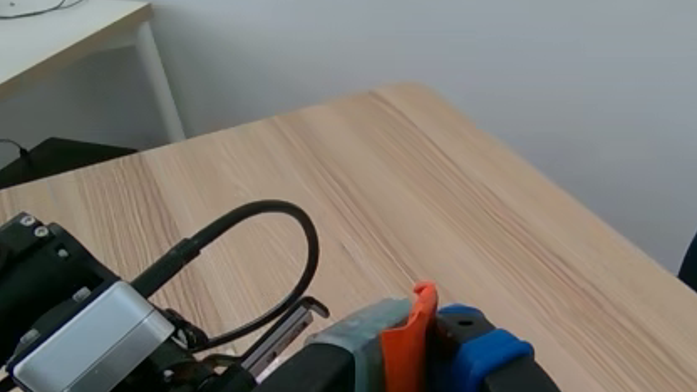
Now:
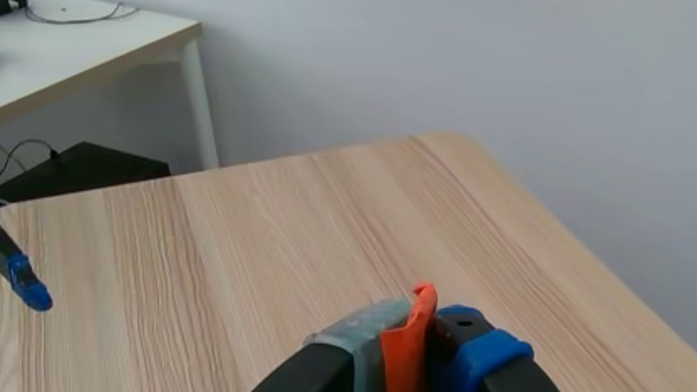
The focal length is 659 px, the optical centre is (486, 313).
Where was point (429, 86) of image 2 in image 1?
[383, 42]
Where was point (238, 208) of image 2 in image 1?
[206, 175]
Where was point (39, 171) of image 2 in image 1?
[10, 170]
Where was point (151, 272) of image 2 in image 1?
[129, 242]
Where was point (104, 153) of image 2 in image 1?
[72, 146]
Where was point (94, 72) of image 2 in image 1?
[50, 63]
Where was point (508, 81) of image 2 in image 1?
[459, 28]
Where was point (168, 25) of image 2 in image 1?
[118, 10]
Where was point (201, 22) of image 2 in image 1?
[151, 3]
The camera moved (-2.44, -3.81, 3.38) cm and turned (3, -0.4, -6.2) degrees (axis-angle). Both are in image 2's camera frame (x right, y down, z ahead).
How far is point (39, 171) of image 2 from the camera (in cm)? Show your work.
Match in image 1: (10, 170)
Lens distortion: too large to triangulate
Depth: about 126.8 cm
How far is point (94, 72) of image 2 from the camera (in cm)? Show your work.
Match in image 1: (50, 63)
Lens distortion: too large to triangulate
Depth: about 104.5 cm
